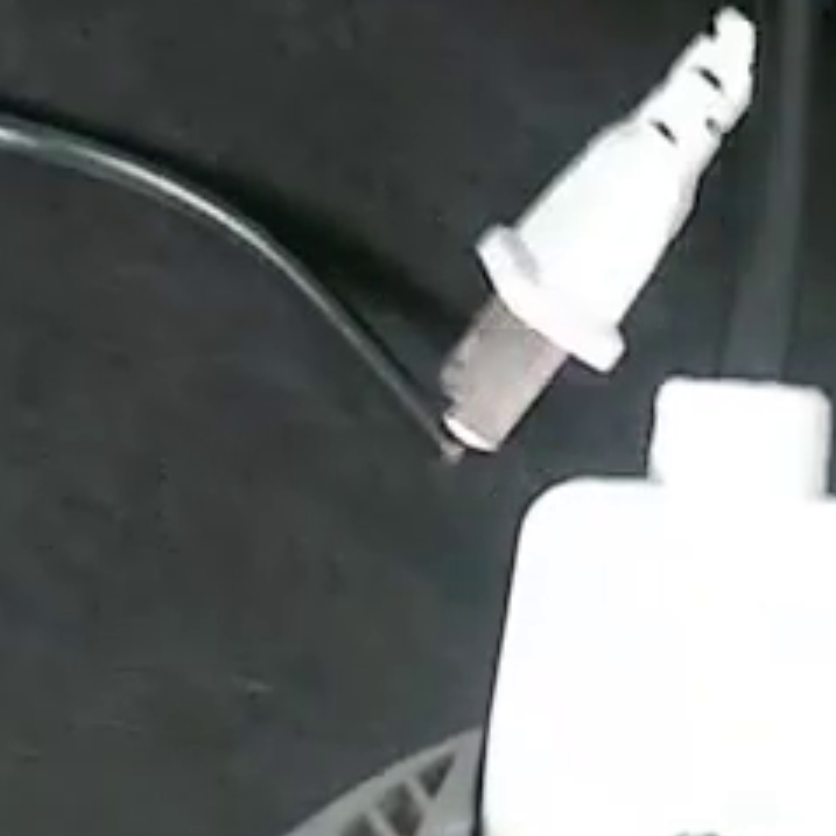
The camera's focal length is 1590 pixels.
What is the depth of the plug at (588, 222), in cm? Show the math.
True span ≈ 4.7 cm
Endpoints: (474, 448), (665, 71)
Span in the image = √((665 - 474)² + (448 - 71)²) = 423 px
Distance = focal length · true span / span in the image = 1590 · 4.7 / 423 = 17.7 cm
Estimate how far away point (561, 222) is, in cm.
17.2
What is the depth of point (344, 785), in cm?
21.4
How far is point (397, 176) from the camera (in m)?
0.182
